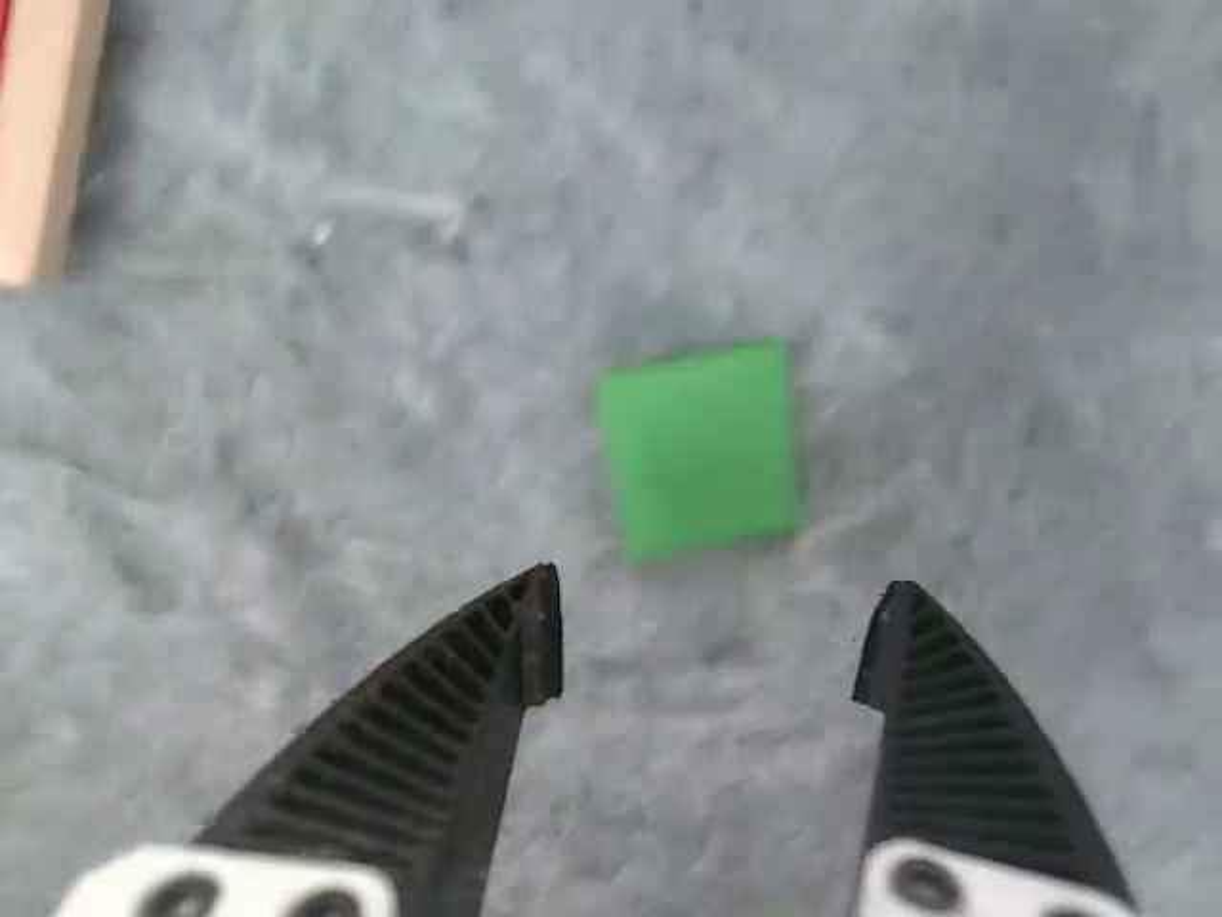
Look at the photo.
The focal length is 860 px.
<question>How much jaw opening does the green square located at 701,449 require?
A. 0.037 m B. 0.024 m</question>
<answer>A</answer>
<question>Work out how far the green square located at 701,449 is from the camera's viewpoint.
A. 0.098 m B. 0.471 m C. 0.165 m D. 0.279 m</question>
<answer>C</answer>
